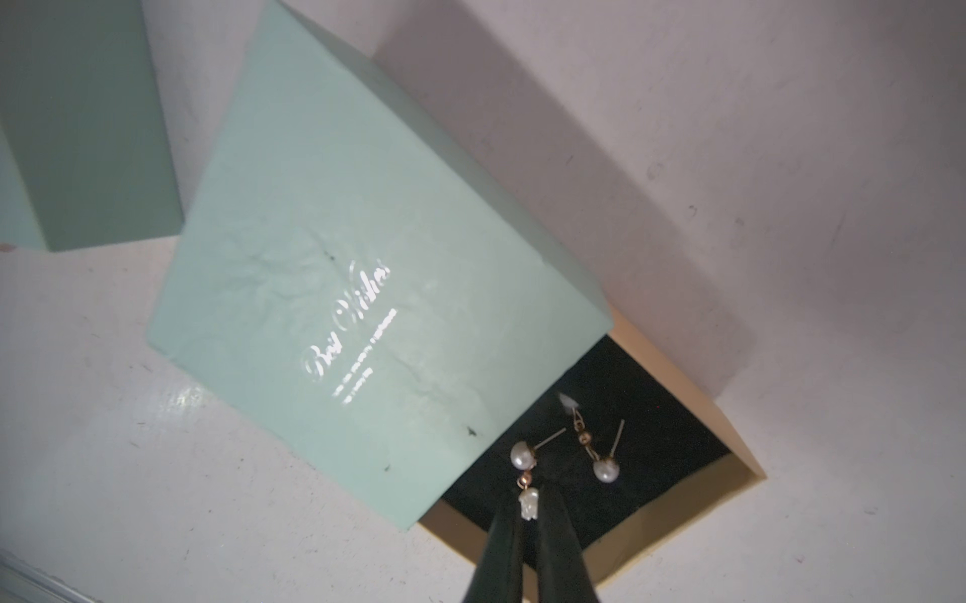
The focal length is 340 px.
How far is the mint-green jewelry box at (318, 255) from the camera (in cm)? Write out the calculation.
Actual size: about 9.5 cm
Opposite edges: (212, 158), (506, 427)
Size in pixels = sqrt((506 - 212)^2 + (427 - 158)^2) = 398 px
Distance = focal length * actual size / size in pixels = 340 * 9.5 / 398 = 8.1 cm
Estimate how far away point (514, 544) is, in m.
0.077
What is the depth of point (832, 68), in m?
0.087
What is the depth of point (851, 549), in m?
0.134
